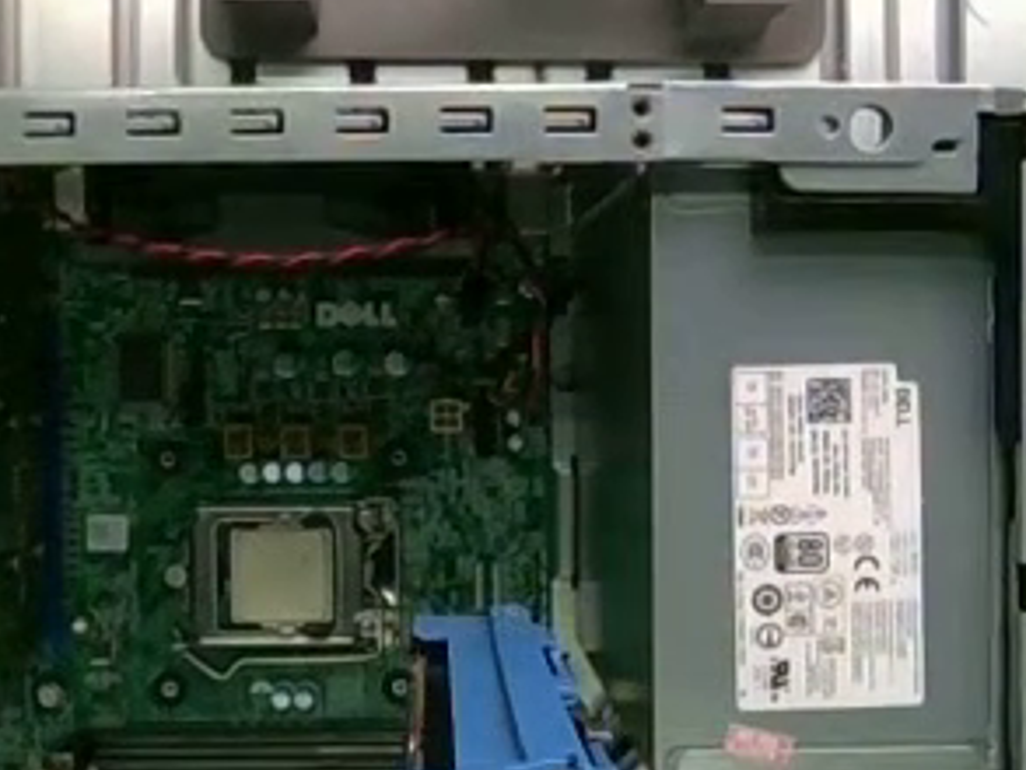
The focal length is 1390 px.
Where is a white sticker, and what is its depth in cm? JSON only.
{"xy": [828, 481], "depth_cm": 31.0}
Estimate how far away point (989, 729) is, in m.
0.310
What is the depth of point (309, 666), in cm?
44.7
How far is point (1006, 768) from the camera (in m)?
0.309
